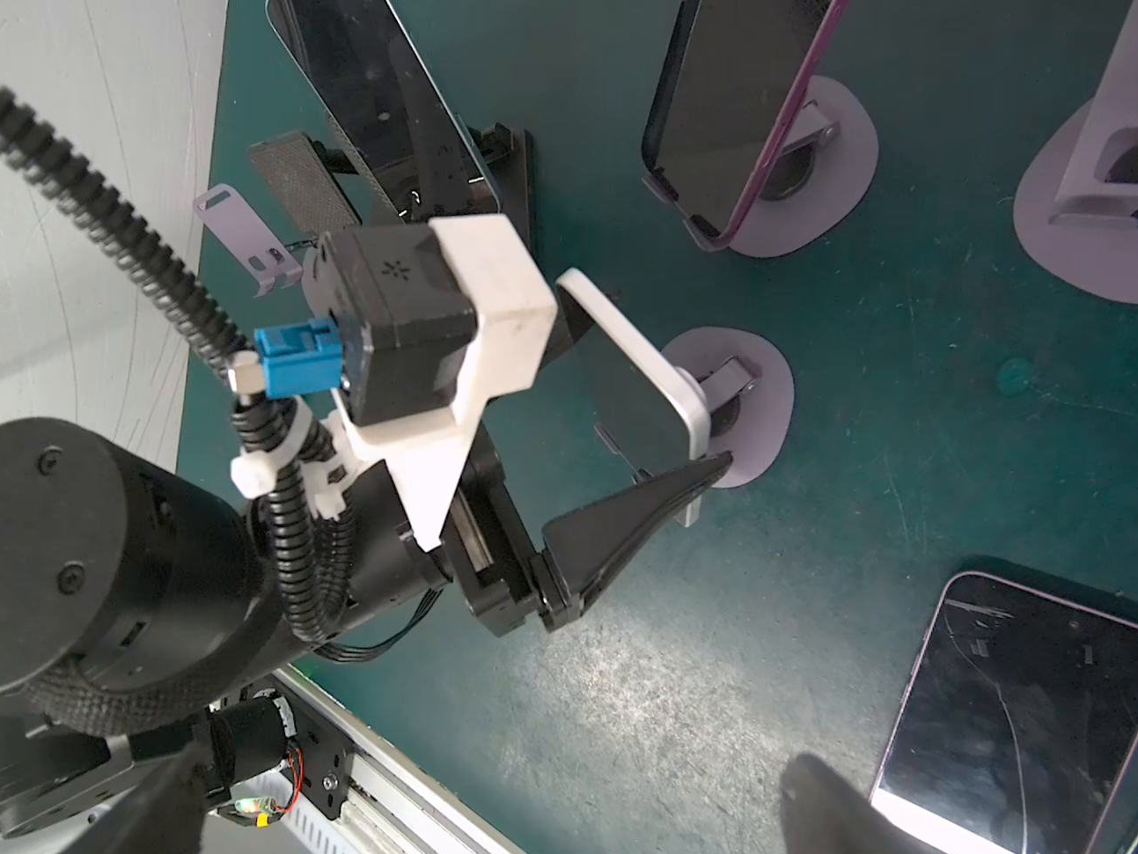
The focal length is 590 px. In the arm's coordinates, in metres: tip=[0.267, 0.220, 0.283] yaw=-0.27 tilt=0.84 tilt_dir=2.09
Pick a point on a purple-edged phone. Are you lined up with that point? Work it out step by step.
Purple-edged phone: at (763, 3)
Where the gripper would land if lowered straight down: (810, 595)
Offset right in the image ~ 0.015 m (measured in the arm's xy plane; from this camera angle, the point appears left of the landing spot)
Offset up in the image ~ 0.218 m
Image right, in the arm's axes = (cos(yaw), sin(yaw)) = (cos(-0.27), sin(-0.27)) = (0.964, -0.267)
Image up, in the arm's axes = (-sin(yaw), cos(yaw)) = (0.267, 0.964)
Move = offset right * image right + offset up * image up = 0.015 * (0.964, -0.267) + 0.218 * (0.267, 0.964) = (0.073, 0.206) m
Target = tip + move = (0.267, 0.220) + (0.073, 0.206) = (0.340, 0.426) m
Length of the move = sqrt(0.073**2 + 0.206**2) = 0.219 m
Lined up (within 0.02 m)? 0.219 >= 0.02, so no
